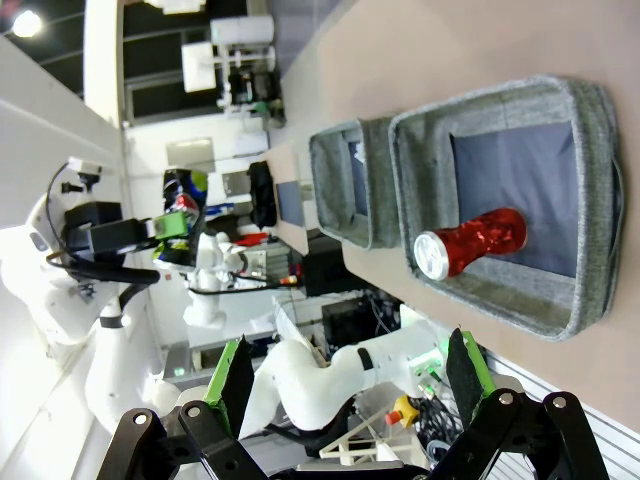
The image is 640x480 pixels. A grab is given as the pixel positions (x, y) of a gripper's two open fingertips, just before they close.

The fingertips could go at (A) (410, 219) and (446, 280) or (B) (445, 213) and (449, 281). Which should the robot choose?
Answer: B

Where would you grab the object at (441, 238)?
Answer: [[445, 217], [460, 283]]

